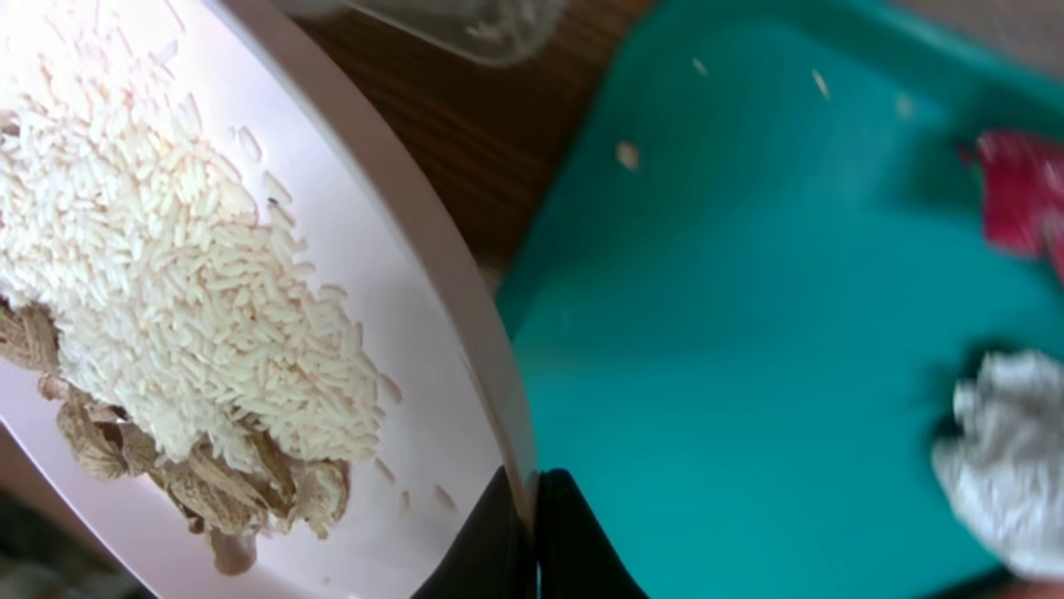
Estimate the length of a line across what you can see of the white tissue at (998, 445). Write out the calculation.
Actual size ≈ 6.8 cm
Endpoints: (998, 356), (998, 554)
Size in pixels = 554 - 356 = 198 px
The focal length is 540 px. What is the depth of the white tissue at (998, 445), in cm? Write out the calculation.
Depth = focal length × actual size / size in pixels = 540 × 6.8 / 198 = 18.5 cm
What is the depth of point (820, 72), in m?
0.175
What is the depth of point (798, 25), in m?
0.170
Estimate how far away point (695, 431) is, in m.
0.231
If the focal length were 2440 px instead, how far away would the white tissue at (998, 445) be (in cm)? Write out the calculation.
Depth = focal length × actual size / size in pixels = 2440 × 6.8 / 198 = 83.8 cm
